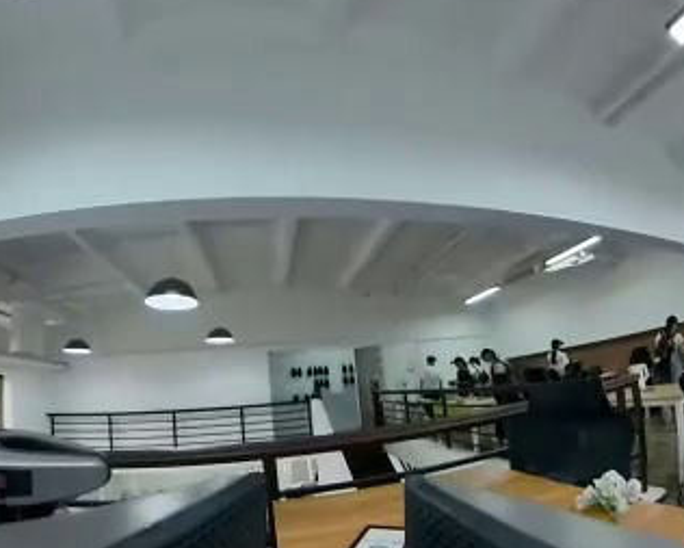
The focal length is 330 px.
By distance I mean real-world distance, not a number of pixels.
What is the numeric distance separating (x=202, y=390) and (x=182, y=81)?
599.7cm

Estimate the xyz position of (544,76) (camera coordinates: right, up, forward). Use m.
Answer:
(1.776, 1.804, 2.486)

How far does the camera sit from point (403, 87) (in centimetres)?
208.6

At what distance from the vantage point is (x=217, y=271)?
5.90 m

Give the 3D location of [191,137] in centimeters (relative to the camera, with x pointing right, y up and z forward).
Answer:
(-78.3, 73.5, 160.8)

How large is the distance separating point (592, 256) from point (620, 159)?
2567 mm

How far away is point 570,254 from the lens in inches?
181.34

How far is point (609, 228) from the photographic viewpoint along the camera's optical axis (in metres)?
2.16

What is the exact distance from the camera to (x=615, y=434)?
879 millimetres

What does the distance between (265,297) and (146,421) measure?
11.948 ft

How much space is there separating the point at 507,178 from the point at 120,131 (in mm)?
2311

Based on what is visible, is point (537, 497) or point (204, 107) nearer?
point (537, 497)

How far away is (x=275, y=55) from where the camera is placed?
6.423 ft

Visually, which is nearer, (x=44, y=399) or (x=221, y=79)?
(x=221, y=79)

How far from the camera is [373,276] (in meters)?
6.73

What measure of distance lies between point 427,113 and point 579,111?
1.81 meters

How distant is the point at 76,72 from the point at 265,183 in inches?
63.07

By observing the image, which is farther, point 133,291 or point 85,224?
point 133,291

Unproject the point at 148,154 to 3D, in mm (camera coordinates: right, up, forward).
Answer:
(-983, 634, 1521)

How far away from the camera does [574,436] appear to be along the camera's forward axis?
999mm

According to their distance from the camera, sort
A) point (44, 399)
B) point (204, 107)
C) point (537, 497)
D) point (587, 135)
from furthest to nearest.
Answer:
point (44, 399)
point (587, 135)
point (204, 107)
point (537, 497)

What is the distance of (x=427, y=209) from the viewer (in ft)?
5.96

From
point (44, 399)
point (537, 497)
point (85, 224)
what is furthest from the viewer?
point (44, 399)
